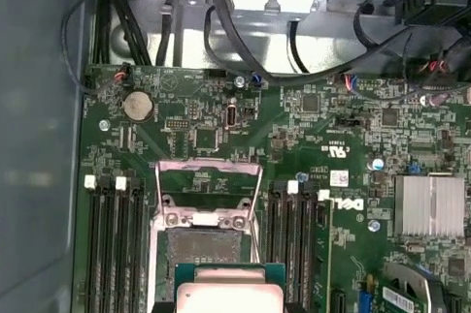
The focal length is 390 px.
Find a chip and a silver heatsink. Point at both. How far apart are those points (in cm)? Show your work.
Chip: pixel (388, 114), depth ≈ 27.7 cm
Silver heatsink: pixel (429, 204), depth ≈ 26.3 cm
Difference in the image plane ≈ 6.7 cm
Depth difference = 27.7 - 26.3 = 1.4 cm
Straight-line distance = √(difference in the image plane² + depth difference²) = √(6.7² + 1.4²) = 6.8 cm
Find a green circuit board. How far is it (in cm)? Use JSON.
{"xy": [316, 135], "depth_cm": 27.6}
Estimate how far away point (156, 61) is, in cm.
28.8
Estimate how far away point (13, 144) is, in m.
0.181
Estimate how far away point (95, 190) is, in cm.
25.9
